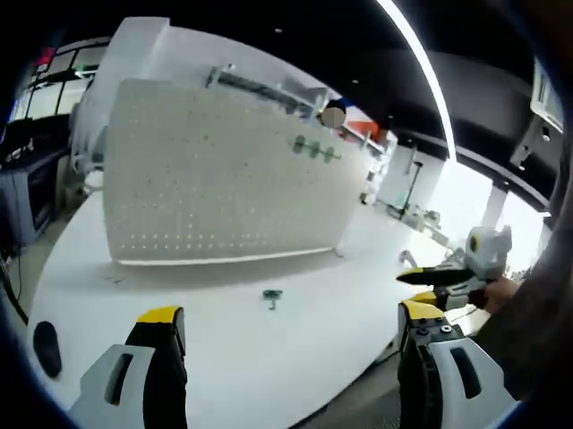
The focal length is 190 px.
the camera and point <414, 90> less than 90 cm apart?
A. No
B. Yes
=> A
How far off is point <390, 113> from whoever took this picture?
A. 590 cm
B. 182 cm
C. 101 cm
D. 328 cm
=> D
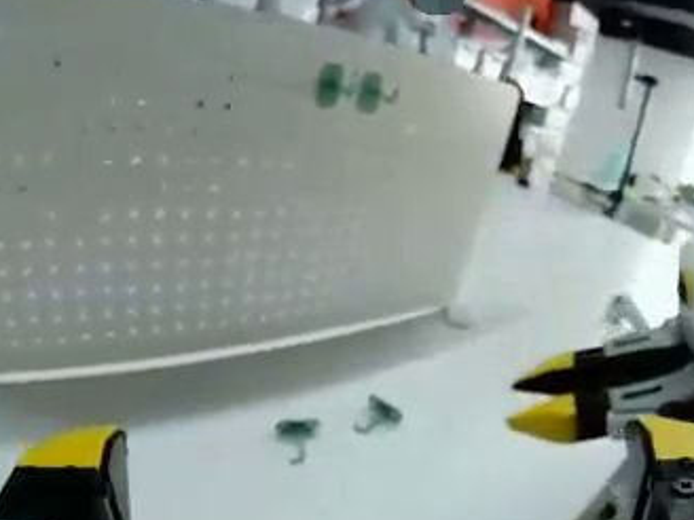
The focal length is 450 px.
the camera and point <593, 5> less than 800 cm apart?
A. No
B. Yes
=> B
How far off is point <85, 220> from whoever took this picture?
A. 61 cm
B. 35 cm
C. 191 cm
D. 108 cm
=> B
